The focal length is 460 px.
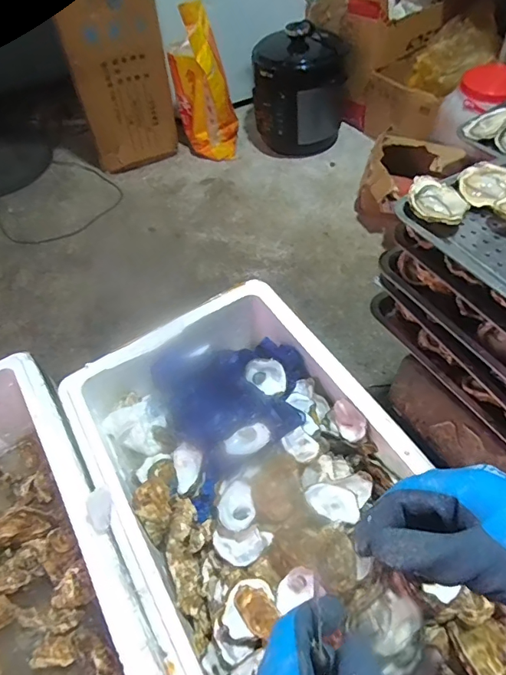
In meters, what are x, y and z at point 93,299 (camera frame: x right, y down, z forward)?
(-0.409, -0.097, 1.187)

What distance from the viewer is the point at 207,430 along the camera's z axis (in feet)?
2.17

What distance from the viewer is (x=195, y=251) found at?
49.75 inches

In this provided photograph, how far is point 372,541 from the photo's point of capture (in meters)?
0.31

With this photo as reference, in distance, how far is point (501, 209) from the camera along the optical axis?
20.15 inches

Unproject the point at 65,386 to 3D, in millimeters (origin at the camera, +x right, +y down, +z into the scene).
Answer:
(-291, 75, 721)

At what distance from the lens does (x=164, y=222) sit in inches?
52.93

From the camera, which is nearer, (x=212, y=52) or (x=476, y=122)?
(x=476, y=122)

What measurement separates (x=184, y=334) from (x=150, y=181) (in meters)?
0.88

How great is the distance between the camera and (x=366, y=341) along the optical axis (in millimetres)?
1053

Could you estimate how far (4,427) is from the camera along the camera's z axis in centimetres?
83.7

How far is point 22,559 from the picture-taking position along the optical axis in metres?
0.74

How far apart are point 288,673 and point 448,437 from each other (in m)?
0.40

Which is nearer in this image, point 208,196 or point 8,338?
point 8,338

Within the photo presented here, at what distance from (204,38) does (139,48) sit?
7.08 inches

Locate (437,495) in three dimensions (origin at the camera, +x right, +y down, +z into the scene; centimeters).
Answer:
(11.9, 10.2, 29.8)

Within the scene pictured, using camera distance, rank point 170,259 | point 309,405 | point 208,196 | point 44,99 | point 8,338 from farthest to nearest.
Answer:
point 44,99
point 208,196
point 170,259
point 8,338
point 309,405

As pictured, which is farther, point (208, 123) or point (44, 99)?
point (44, 99)

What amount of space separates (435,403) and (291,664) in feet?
1.27

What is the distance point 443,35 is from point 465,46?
0.394ft

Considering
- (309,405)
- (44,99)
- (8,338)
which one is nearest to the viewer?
(309,405)

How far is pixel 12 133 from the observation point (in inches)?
63.05

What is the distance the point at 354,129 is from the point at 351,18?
341 mm
